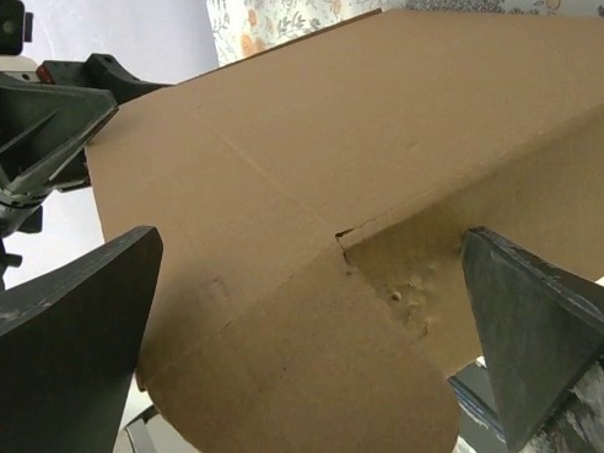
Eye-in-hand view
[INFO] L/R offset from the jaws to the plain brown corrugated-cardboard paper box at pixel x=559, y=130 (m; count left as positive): -0.075
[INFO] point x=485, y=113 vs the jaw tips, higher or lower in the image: higher
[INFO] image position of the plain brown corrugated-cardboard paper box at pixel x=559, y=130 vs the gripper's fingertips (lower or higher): higher
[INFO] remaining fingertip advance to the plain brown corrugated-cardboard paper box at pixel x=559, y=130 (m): 0.028
